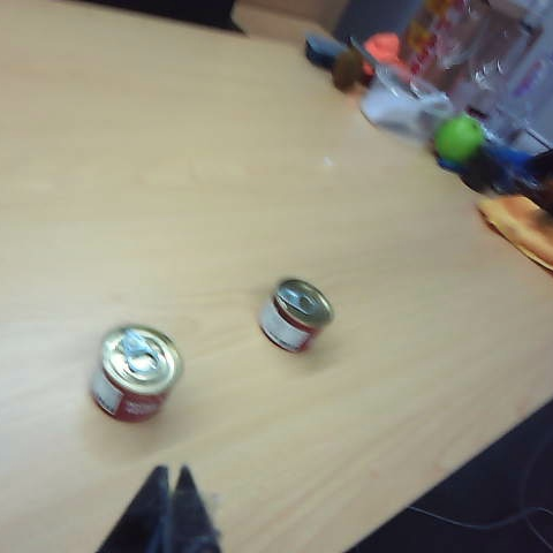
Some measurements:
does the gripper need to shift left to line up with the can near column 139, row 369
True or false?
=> True.
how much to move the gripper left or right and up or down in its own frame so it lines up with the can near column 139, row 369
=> Left: 4.6 cm, down: 13.3 cm.
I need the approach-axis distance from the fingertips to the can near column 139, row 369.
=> 19.8 cm.
